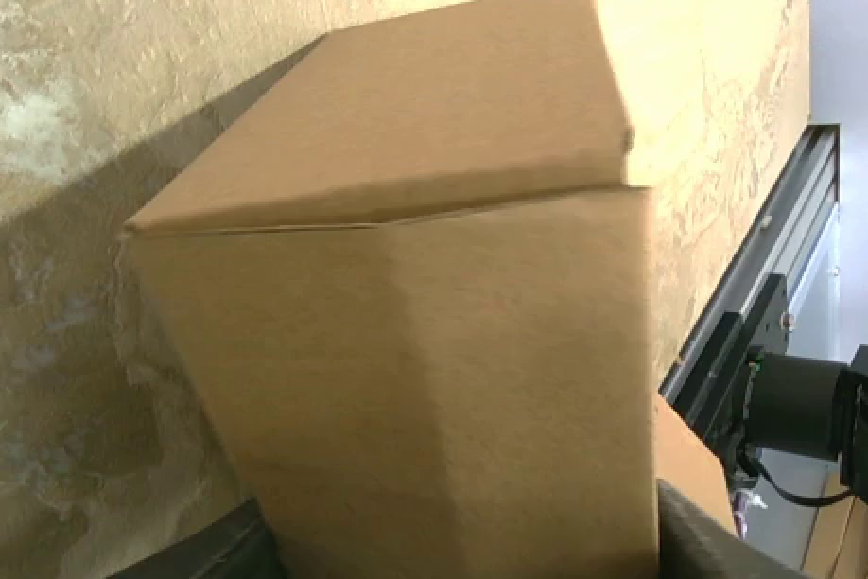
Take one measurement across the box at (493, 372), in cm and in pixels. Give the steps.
True size ≈ 6.0 cm
Opposite edges: (222, 440), (648, 334)
Size in the image = sqrt((648 - 222)^2 + (440 - 334)^2) = 439 px
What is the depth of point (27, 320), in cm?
12.8
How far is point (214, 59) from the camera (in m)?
0.150
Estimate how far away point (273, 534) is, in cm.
11.4
